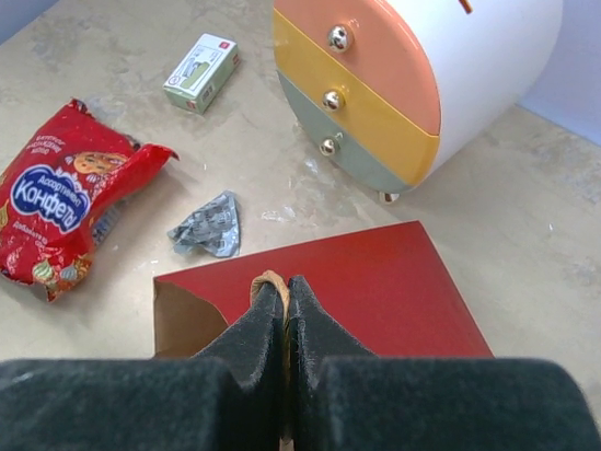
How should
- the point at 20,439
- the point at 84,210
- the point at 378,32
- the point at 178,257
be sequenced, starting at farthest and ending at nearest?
the point at 178,257
the point at 84,210
the point at 378,32
the point at 20,439

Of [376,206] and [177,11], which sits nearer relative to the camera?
[376,206]

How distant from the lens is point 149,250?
1.684 ft

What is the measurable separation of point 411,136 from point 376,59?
0.071 m

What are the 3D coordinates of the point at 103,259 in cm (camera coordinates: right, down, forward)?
(-23.8, 4.2, 50.9)

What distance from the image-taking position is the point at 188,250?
1.628 ft

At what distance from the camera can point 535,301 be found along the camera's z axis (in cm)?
47.8

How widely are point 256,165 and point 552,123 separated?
1.304 ft

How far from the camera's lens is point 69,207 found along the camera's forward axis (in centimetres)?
46.1

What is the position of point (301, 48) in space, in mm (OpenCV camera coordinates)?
(1, -175, 431)

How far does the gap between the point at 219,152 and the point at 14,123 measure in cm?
30.6

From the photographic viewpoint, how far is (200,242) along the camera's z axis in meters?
0.494

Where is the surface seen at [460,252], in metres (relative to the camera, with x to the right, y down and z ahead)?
(0.186, 0.031, 0.504)

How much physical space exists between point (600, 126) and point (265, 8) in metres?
0.507

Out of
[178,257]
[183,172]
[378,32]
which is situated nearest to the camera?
[378,32]

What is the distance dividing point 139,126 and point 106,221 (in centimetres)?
15.9

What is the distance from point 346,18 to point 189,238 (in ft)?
0.919

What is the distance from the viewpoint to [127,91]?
0.620 m

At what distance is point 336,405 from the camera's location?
0.108ft

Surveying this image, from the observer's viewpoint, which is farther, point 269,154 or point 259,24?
point 259,24

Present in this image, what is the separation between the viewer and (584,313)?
471mm

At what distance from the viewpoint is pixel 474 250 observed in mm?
505

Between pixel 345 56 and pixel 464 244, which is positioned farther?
pixel 464 244
